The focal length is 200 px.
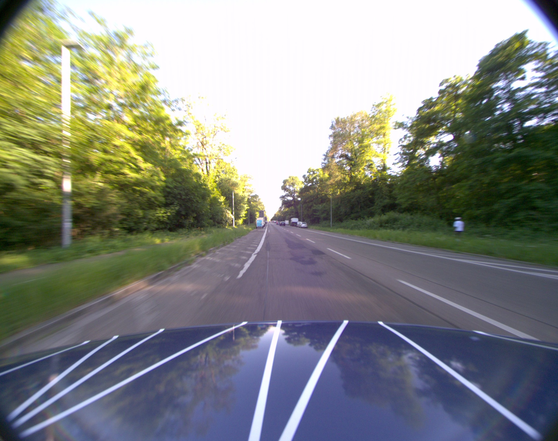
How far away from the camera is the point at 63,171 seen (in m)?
8.60

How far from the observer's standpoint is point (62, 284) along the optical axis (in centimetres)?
370

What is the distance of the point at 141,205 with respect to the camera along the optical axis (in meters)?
13.2

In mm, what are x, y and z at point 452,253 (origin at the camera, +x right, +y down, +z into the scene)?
(8551, 1520, 9697)

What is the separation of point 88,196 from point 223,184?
143ft

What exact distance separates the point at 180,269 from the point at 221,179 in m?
50.1

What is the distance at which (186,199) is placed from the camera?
1866cm

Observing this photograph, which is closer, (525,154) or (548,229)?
(548,229)

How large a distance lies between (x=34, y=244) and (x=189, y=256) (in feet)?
23.0

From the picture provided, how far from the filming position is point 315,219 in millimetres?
65819

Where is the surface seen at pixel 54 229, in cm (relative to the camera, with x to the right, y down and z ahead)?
(-1054, 29, 916)

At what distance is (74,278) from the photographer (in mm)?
4101

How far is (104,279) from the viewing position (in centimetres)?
436

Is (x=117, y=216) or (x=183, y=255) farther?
(x=117, y=216)

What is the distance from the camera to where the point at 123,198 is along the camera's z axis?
477 inches

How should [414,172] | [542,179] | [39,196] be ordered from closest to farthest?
[39,196] → [542,179] → [414,172]

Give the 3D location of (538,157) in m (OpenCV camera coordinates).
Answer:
(15.65, -3.94, 11.88)

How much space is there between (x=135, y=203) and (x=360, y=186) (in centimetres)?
3813

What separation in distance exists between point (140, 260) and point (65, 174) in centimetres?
543

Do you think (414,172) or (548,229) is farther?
(414,172)

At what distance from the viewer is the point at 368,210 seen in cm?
3744

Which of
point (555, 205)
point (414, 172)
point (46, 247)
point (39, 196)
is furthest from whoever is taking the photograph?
point (414, 172)

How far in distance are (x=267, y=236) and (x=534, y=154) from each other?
20.3 meters
